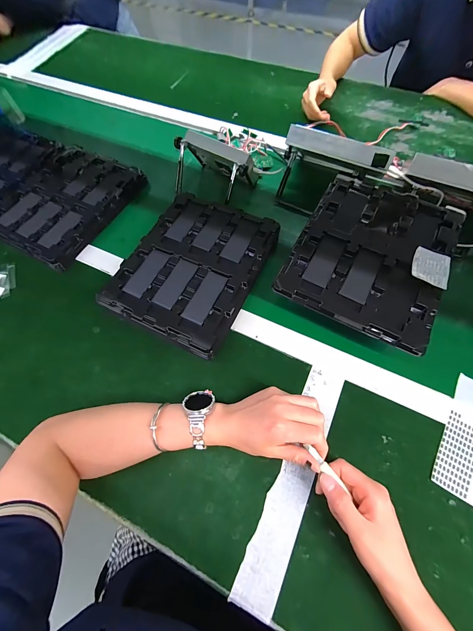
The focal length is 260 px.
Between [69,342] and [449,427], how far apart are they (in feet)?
1.947

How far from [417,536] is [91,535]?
0.832m

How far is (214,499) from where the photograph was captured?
341mm

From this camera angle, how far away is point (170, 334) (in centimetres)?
40.1

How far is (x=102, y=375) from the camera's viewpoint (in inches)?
16.31

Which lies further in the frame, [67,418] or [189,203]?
[189,203]

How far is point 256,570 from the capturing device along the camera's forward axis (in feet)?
1.012

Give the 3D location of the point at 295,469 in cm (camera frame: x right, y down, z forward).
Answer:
(7.8, 20.7, 35.2)

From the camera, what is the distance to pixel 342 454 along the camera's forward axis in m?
0.358

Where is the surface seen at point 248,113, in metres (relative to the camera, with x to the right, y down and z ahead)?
(0.029, -0.524, 0.685)

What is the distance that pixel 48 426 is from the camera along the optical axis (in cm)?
32.3

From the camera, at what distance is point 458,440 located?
360 mm

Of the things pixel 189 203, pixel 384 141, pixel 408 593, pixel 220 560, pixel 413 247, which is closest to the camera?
pixel 408 593

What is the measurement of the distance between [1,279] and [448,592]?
2.639ft

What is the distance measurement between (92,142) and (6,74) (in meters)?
0.491

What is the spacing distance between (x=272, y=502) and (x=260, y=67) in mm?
1014

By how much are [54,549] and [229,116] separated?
868mm

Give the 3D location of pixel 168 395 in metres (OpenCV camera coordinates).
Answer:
(-0.107, 0.125, 0.405)

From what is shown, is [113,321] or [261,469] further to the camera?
[113,321]

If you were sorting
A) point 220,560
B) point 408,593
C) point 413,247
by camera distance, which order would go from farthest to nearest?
1. point 413,247
2. point 220,560
3. point 408,593

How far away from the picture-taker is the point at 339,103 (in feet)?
2.232

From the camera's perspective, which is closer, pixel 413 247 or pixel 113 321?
pixel 413 247

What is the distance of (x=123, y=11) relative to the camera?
3.147 feet
